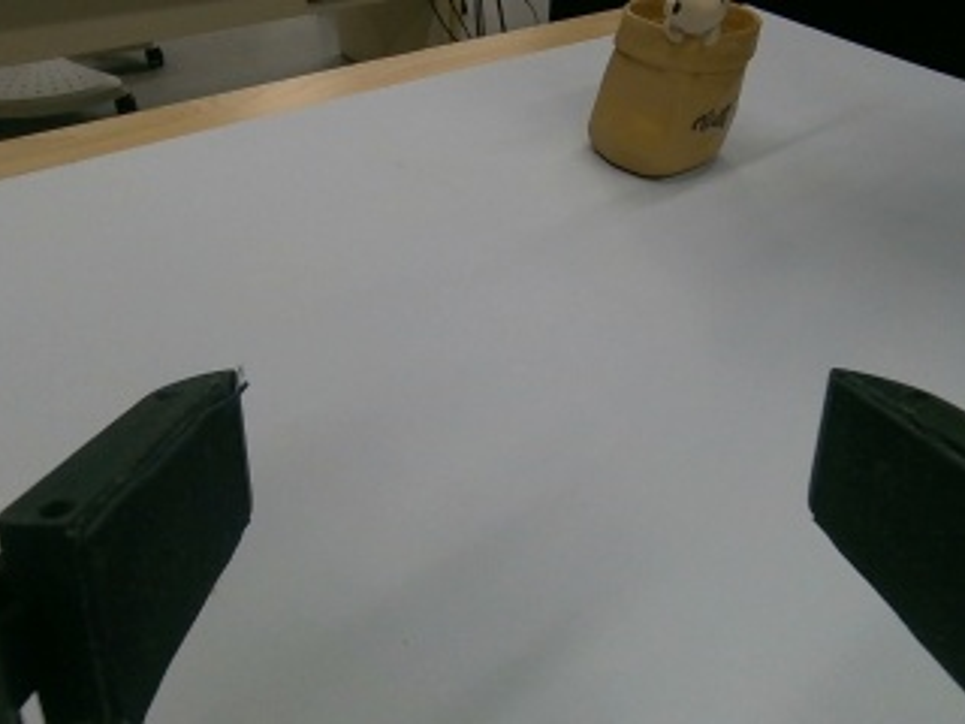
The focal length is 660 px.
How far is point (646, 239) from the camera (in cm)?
32.8
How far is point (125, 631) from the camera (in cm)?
6.5
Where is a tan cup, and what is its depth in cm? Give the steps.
Location: (667, 98)
Edge pixels: (610, 65), (736, 105)
Size in pixels = √((736 - 610)² + (105 - 65)²) = 132 px
True size ≈ 7.3 cm
Distance = focal length × true size / size in pixels = 660 × 7.3 / 132 = 36.5 cm
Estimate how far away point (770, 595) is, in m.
0.194
